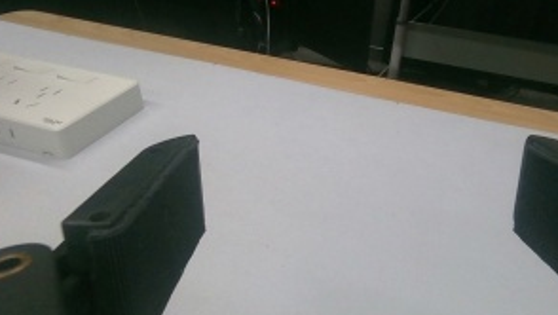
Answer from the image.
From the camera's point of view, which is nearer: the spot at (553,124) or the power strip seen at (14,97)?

The power strip seen at (14,97).

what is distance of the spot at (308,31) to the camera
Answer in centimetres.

About 221.4 cm.

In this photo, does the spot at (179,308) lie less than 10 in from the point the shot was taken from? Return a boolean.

True

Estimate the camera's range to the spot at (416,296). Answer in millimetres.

About 208 mm.

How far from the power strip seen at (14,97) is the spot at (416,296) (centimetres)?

About 31.4 cm.

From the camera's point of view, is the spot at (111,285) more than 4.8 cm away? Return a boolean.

True

